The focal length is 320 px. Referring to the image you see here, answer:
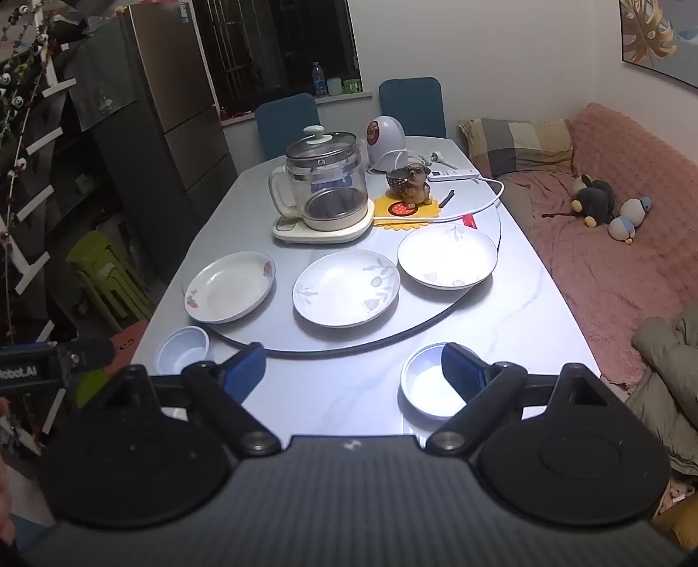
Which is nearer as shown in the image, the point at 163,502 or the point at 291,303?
the point at 163,502

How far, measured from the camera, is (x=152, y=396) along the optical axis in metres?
0.067

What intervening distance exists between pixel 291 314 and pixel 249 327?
81mm

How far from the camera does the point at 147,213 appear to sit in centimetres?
163.5

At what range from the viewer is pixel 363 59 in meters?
1.586

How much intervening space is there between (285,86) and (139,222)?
4.063ft

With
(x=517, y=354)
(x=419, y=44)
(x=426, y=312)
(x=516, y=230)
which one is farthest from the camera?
(x=419, y=44)

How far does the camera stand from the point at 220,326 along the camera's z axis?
0.562m

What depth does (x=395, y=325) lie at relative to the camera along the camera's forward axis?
0.503 metres

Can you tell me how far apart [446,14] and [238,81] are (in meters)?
1.323

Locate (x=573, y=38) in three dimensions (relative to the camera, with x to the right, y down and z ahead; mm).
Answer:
(1381, -1435, 1268)

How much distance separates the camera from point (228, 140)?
1885mm

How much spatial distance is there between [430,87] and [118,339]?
2.317 metres

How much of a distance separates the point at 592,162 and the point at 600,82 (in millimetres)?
665

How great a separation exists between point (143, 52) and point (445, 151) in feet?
4.742

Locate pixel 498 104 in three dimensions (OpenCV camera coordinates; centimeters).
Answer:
(88.8, -99.4, 165.7)

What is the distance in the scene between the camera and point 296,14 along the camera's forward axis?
1.438 m

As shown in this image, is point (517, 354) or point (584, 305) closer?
point (517, 354)

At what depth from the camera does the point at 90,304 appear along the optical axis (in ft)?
5.695

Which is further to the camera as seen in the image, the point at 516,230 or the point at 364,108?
the point at 364,108

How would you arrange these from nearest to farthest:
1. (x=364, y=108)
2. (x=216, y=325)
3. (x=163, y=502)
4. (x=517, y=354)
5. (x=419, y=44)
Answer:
(x=163, y=502) → (x=517, y=354) → (x=216, y=325) → (x=419, y=44) → (x=364, y=108)

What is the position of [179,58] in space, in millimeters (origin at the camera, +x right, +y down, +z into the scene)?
(-942, -1135, 1300)

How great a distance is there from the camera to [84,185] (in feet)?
5.693
